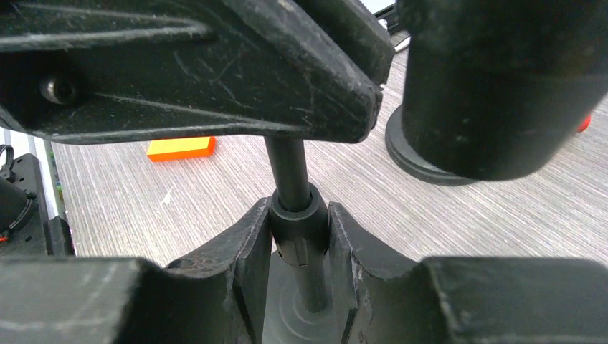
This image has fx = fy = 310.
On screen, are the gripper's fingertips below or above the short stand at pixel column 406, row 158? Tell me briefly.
The gripper's fingertips appear below the short stand at pixel column 406, row 158 in the frame.
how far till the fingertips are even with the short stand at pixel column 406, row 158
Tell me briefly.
About 11.2 cm, forward only.
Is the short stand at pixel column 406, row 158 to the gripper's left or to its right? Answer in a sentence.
That's right.
